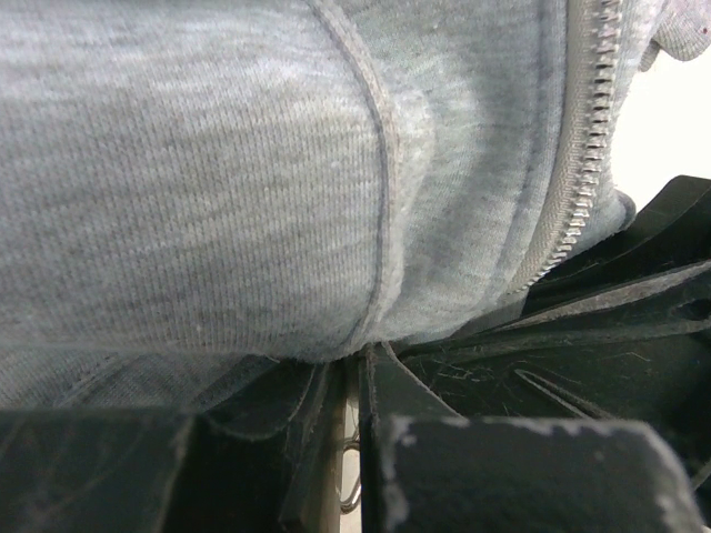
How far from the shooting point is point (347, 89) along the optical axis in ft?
0.278

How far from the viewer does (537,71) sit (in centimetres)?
9.3

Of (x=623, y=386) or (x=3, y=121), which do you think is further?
(x=623, y=386)

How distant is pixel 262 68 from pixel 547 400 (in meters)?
0.110

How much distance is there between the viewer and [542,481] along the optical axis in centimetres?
3.1

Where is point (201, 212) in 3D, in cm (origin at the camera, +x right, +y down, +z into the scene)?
(-2.6, -0.9, 8.1)

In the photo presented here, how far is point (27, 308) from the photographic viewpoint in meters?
0.082

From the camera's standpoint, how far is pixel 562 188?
0.102m

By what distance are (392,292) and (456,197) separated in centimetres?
2.5

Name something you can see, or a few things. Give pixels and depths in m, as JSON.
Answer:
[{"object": "pale zipper teeth", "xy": [593, 122], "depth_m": 0.096}, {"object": "jacket", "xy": [177, 189], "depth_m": 0.078}]

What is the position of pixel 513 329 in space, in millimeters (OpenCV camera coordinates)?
(44, 17, 132)

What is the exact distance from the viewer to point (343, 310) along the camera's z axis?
0.099 metres

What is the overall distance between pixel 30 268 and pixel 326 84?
57 mm

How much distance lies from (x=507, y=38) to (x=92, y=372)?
107mm

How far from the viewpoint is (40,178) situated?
74 mm

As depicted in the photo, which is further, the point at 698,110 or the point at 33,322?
the point at 698,110

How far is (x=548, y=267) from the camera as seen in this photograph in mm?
116

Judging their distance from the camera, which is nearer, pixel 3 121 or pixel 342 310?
pixel 3 121
